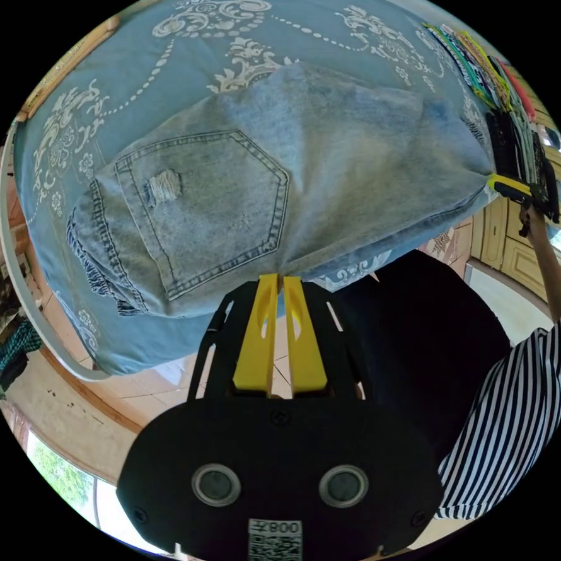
Input: How far away from the viewer does pixel 351,185 sit?
Output: About 0.217 m from the camera.
Input: Is pixel 290,427 located more distant from the camera compared to pixel 309,206? (Y/N)
Output: N.
Input: If you measured straight from pixel 215,294 to pixel 351,185 with a ruler, what would you get?
Output: Around 0.244 m.
